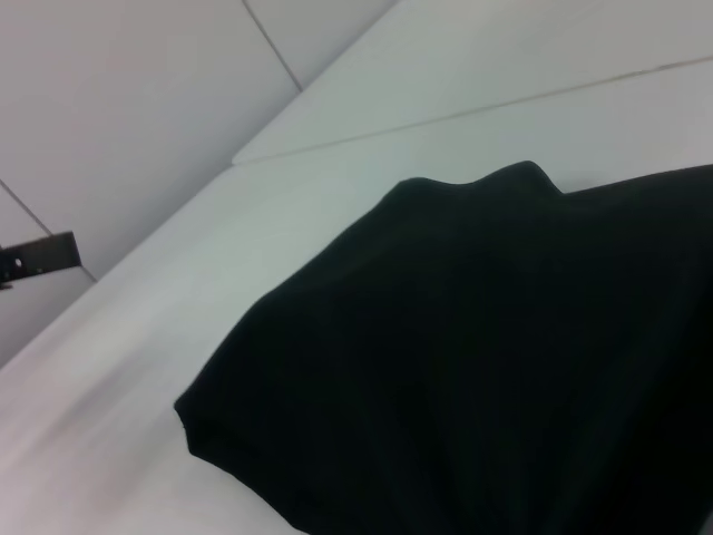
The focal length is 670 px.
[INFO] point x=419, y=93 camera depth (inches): 26.8
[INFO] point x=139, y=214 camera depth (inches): 34.8
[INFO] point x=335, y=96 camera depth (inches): 33.9
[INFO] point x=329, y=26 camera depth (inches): 40.7
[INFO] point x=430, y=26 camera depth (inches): 34.1
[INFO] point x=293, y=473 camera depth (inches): 12.2
